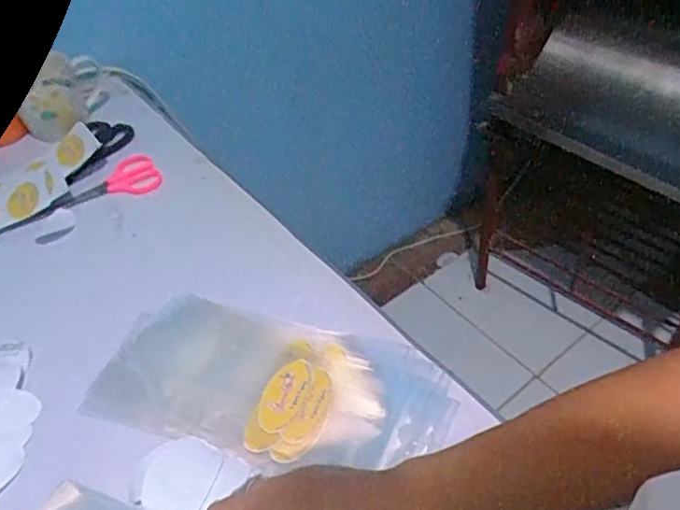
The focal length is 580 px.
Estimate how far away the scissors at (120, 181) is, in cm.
68.8
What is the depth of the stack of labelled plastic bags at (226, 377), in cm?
48.2
